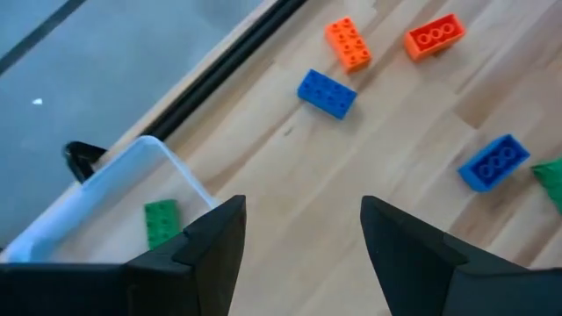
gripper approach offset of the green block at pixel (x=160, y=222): 176 millimeters
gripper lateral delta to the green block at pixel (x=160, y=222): left 147 millimeters
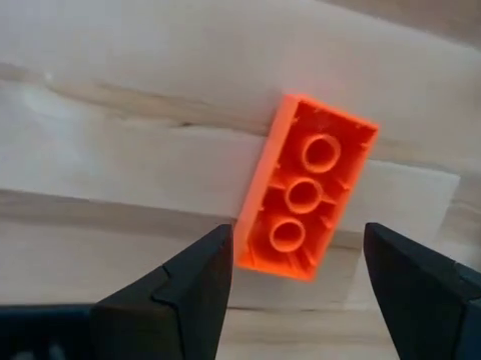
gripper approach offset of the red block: 18 millimeters
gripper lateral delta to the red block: right 3 millimeters
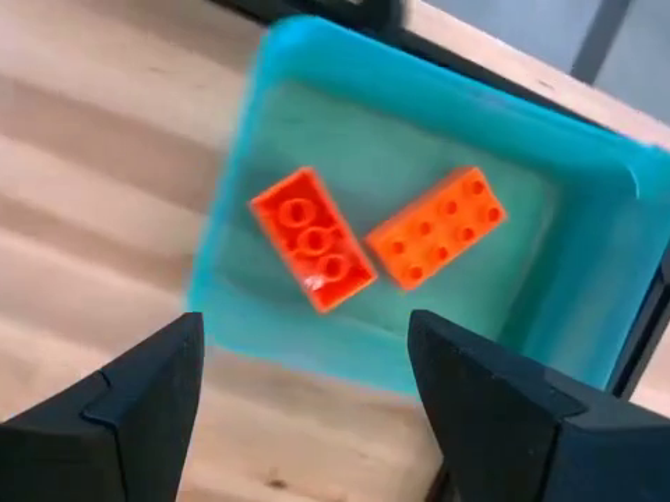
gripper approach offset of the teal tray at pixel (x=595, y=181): 124 millimeters
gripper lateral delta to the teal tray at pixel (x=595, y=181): right 150 millimeters
